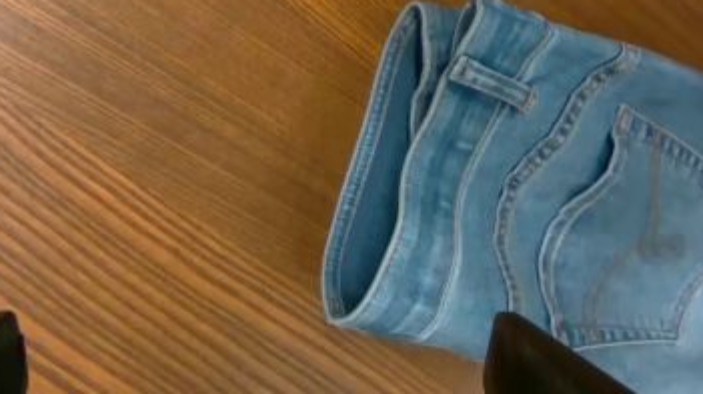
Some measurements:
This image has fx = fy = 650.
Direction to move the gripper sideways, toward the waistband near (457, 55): right.
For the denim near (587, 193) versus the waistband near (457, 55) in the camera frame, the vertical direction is down.
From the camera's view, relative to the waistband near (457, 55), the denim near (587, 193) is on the right.
